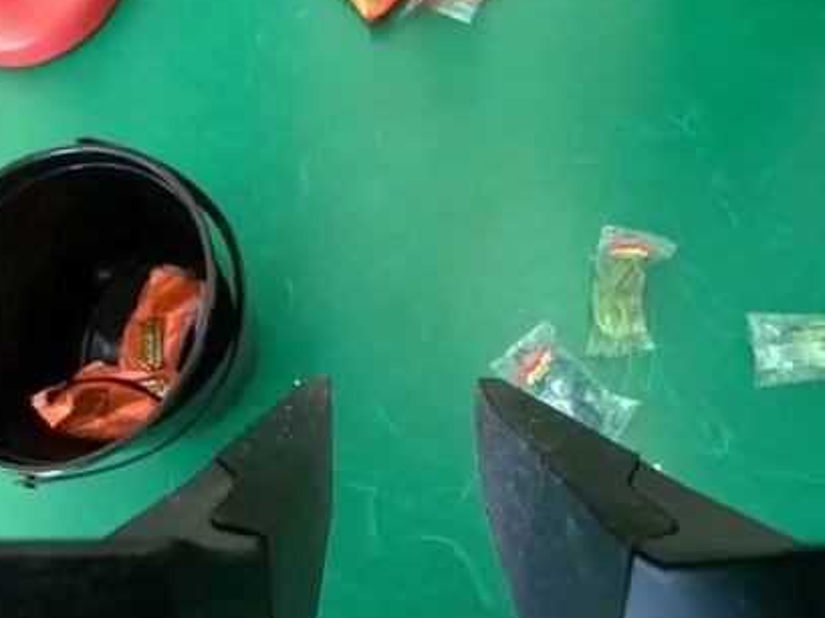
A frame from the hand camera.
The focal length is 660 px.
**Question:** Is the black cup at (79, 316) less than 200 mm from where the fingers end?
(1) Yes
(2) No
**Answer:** 2

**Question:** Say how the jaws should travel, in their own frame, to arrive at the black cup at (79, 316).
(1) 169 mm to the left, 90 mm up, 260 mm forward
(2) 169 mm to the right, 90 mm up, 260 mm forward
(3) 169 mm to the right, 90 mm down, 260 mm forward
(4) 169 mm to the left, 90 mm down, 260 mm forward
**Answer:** 4

